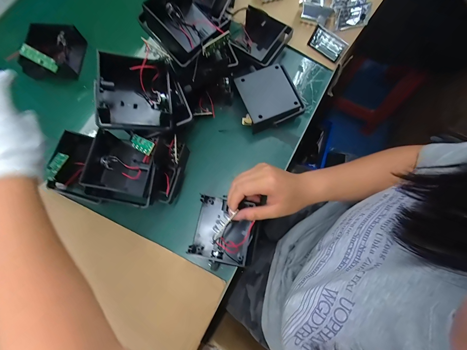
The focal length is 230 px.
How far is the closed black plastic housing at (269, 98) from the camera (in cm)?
37.4
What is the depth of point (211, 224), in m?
0.32
